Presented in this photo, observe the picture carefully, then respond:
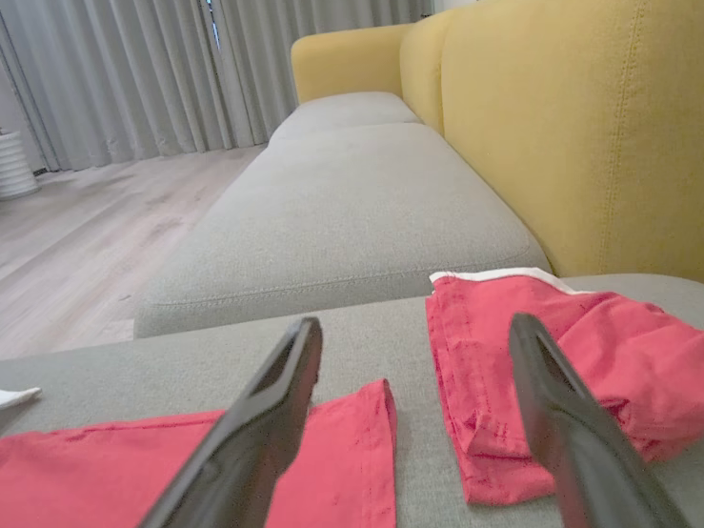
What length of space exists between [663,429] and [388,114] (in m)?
1.69

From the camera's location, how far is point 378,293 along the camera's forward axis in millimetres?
580

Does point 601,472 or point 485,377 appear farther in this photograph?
point 485,377

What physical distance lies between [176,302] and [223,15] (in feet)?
10.75

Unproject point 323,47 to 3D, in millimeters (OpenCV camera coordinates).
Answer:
(-144, -1167, 2631)

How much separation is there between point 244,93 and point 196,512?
147.40 inches

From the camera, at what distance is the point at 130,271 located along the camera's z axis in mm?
1663

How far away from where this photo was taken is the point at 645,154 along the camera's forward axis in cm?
47.8

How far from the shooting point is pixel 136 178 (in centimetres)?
307.0

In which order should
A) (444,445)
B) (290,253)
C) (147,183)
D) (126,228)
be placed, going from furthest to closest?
(147,183) → (126,228) → (290,253) → (444,445)

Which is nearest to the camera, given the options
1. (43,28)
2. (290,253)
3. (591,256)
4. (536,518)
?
(536,518)

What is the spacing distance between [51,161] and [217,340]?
3.96m

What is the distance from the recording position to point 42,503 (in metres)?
0.25

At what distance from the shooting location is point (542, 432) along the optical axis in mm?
80

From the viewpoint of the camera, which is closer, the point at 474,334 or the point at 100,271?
the point at 474,334

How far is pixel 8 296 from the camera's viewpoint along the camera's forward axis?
1.62 m

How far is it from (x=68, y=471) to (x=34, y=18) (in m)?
4.01

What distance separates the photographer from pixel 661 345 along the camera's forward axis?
0.813 ft

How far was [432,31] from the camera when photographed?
5.278ft

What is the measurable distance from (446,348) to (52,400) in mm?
296

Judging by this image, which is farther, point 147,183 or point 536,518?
point 147,183

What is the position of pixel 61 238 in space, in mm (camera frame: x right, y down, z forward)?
(-1210, -103, 2120)

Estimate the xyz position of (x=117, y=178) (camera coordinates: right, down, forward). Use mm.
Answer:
(-1449, -529, 3149)
